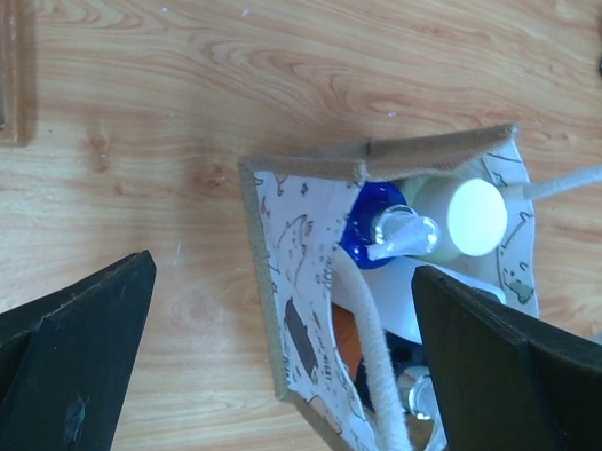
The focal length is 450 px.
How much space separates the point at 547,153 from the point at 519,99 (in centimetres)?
8.1

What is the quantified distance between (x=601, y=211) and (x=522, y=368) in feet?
2.053

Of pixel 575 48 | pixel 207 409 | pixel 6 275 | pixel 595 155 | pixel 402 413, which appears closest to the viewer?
pixel 402 413

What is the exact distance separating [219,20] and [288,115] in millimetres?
94

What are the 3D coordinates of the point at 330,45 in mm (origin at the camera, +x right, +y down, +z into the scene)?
(26, -160, 393)

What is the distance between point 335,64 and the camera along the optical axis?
1.303 feet

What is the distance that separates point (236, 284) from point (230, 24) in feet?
0.697

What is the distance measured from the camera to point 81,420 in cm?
9.9

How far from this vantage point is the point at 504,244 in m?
0.321

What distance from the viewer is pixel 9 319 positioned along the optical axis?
0.285 ft

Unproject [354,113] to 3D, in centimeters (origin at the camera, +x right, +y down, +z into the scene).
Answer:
(4.9, -10.3, 41.1)

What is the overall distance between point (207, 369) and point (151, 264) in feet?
0.825

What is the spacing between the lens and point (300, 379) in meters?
0.358

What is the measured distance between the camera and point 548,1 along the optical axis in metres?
0.511

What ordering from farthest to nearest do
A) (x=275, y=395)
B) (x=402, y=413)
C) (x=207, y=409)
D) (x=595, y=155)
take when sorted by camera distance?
1. (x=595, y=155)
2. (x=275, y=395)
3. (x=207, y=409)
4. (x=402, y=413)

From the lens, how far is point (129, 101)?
32.4 centimetres

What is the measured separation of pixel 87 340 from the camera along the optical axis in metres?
0.101

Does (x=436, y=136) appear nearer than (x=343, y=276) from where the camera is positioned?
No

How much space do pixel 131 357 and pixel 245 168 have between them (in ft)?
0.815

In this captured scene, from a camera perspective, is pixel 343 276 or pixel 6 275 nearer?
pixel 343 276

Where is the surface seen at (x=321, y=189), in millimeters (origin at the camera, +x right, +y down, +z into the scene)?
(12, -22, 267)

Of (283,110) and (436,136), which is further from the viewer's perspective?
(283,110)

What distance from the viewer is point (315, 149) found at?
0.393 metres
